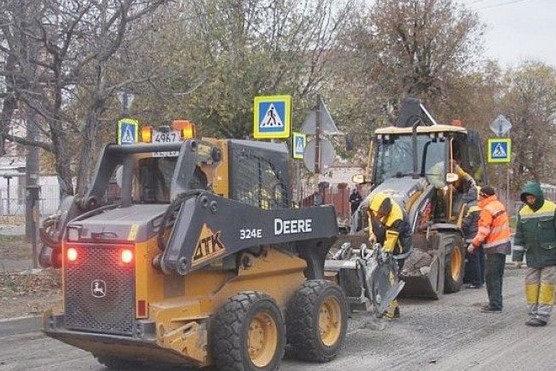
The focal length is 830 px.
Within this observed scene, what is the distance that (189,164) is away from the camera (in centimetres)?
706

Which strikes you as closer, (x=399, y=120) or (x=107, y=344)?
(x=107, y=344)

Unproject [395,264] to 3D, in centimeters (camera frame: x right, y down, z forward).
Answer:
(150, 101, 1056)

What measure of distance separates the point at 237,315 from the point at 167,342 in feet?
2.24

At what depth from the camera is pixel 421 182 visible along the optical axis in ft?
44.3

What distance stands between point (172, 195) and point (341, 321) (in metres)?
2.60

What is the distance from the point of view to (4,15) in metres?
12.0

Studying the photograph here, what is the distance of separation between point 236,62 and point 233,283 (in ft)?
40.0

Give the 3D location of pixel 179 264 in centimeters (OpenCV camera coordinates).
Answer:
(-76, 62, 648)

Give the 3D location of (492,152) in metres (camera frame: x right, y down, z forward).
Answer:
(5.38, -0.82, 20.74)

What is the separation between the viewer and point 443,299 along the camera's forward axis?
12919 millimetres

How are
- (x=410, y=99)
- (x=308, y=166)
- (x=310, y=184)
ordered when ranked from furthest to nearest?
(x=310, y=184) > (x=410, y=99) > (x=308, y=166)

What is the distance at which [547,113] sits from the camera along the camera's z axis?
5338cm

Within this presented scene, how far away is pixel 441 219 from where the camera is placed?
14.2m

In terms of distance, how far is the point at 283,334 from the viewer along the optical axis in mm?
7640

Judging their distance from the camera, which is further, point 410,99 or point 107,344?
point 410,99

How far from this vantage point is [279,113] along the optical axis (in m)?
12.6

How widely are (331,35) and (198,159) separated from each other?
17.2 m

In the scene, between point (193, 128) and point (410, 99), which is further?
point (410, 99)

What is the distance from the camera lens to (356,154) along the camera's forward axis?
30.5m

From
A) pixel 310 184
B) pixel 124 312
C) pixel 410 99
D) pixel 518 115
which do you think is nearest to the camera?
pixel 124 312

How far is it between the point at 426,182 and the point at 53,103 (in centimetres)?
605

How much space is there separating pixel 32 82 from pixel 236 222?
6.06m
